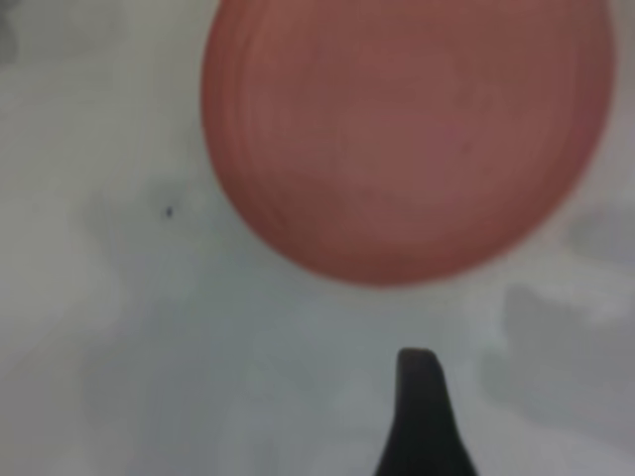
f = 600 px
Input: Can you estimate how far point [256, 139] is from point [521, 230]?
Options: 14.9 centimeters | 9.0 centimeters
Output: 14.9 centimeters
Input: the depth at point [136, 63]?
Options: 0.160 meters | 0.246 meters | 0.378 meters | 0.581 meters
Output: 0.378 meters
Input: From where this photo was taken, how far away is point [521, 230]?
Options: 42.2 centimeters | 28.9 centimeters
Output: 28.9 centimeters
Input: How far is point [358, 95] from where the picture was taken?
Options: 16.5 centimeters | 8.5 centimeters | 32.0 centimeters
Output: 32.0 centimeters
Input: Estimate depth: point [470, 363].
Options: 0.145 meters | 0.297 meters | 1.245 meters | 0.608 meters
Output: 0.297 meters
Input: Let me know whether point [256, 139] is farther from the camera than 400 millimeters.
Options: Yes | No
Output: No
